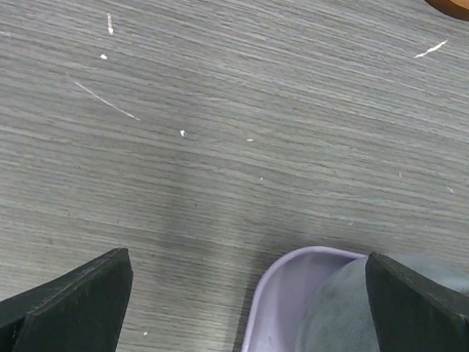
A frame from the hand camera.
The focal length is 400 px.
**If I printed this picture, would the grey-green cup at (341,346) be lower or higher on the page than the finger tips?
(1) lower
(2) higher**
1

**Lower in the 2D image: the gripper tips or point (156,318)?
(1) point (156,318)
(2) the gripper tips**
1

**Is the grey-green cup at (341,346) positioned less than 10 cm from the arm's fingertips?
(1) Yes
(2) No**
1

